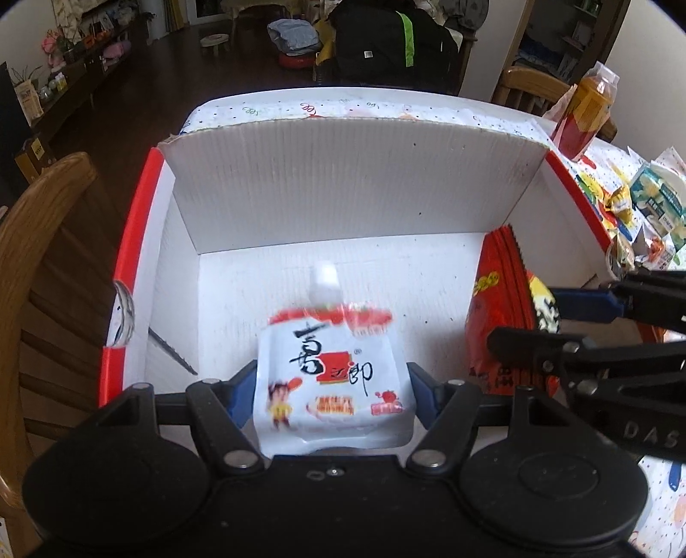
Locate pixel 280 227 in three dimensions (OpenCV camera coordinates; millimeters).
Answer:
(-43, -48, 234)

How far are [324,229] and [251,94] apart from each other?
293 millimetres

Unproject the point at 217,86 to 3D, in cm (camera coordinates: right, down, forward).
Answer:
(-83.8, -144.1, 178.6)

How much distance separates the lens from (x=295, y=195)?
21.1 cm

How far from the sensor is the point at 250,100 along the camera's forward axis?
0.372 m

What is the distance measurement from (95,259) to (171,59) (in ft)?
10.020

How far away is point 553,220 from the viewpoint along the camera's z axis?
202mm

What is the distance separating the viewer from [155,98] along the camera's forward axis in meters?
1.720

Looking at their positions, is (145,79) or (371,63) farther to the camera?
(145,79)

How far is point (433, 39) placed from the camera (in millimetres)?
1290

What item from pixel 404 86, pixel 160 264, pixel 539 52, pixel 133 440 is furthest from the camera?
pixel 539 52

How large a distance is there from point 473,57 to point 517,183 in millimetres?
2099

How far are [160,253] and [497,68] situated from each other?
2.417 m

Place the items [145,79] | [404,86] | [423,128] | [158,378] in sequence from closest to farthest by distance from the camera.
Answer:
[158,378] → [423,128] → [404,86] → [145,79]

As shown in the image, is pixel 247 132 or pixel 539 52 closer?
pixel 247 132

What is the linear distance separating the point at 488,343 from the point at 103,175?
1.878m

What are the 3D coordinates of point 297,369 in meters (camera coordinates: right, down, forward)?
(-0.017, 0.034, 0.136)

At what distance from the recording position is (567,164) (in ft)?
1.263

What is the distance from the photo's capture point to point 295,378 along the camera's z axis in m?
0.133

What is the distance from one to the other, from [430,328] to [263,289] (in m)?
0.127

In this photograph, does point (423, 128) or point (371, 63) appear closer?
point (423, 128)

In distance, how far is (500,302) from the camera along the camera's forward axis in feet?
0.499

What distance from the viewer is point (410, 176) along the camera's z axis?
212mm
